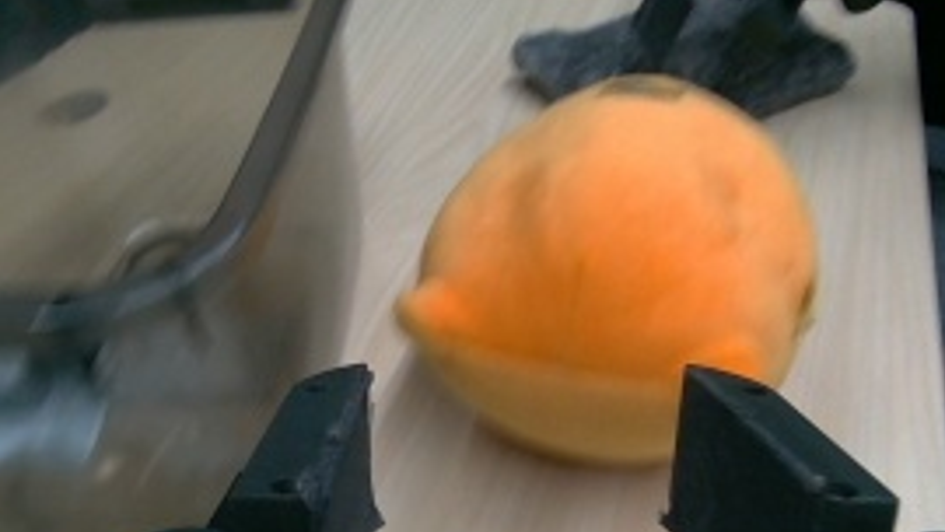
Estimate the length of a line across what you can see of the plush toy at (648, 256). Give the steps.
True size: about 12.9 cm
Opposite edges: (455, 390), (786, 161)
Size in pixels = sqrt((786 - 455)^2 + (390 - 161)^2) = 402 px
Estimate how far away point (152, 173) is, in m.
0.38
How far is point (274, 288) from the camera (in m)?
0.22
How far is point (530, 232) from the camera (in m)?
0.22
